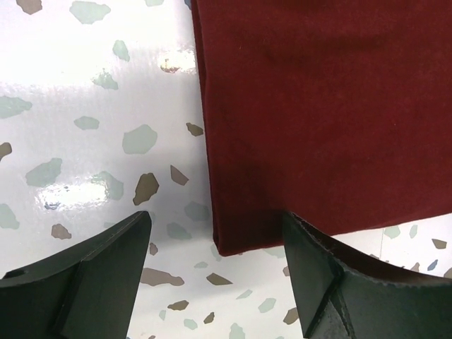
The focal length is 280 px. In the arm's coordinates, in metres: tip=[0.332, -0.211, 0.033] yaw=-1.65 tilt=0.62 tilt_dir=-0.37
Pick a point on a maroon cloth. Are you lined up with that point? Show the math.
Maroon cloth: pixel (327, 93)
Spot straight below the gripper: (212, 210)
Offset right in the picture ≈ 0.064 m
Offset up in the picture ≈ 0.065 m
Picture right, in the arm's axes = (cos(yaw), sin(yaw)) = (cos(-1.65), sin(-1.65)) = (-0.079, -0.997)
Picture up, in the arm's axes = (-sin(yaw), cos(yaw)) = (0.997, -0.079)
Move = offset right · picture right + offset up · picture up = 0.064 · (-0.079, -0.997) + 0.065 · (0.997, -0.079) = (0.060, -0.069) m
Target = tip + move = (0.332, -0.211) + (0.060, -0.069) = (0.392, -0.280) m
Length of the move = √(0.060² + (-0.069)²) = 0.091 m
Lined up (within 0.02 m)? 0.091 ≥ 0.02, so no
